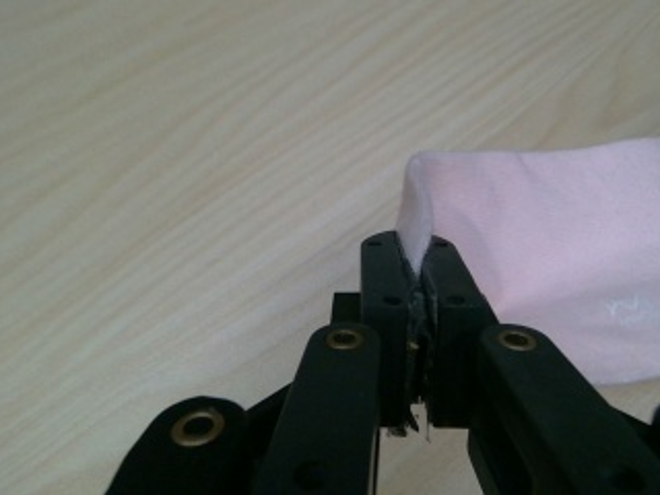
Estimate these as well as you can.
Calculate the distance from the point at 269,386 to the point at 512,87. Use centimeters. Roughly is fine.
18cm
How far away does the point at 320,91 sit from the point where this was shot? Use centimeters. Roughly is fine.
22cm
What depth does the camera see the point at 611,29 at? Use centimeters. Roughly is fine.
22cm
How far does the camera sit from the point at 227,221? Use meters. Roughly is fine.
0.19m
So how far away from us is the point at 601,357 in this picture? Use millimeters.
151mm
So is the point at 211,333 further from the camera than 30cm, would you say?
no
